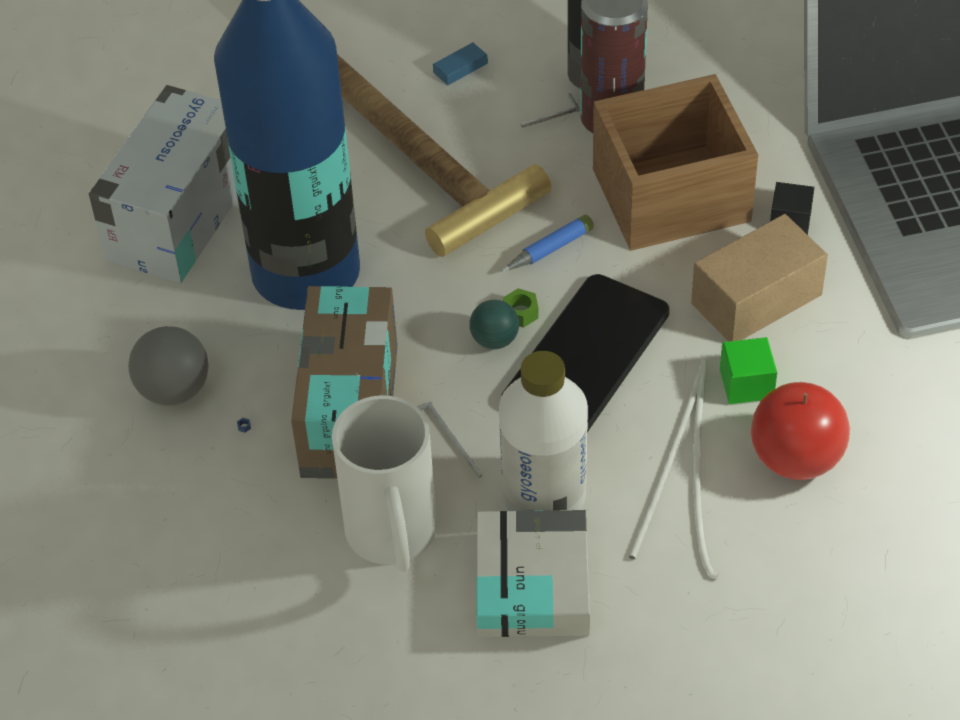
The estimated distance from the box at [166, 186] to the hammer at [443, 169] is twenty-three centimetres.
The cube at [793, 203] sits one hundred sixty-nine centimetres from the camera.
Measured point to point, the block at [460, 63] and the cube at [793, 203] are thirty-three centimetres apart.
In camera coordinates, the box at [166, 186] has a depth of one hundred sixty-six centimetres.
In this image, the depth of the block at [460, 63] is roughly one hundred eighty-four centimetres.
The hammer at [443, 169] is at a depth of one hundred seventy-four centimetres.
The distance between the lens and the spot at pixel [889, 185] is one hundred seventy-three centimetres.
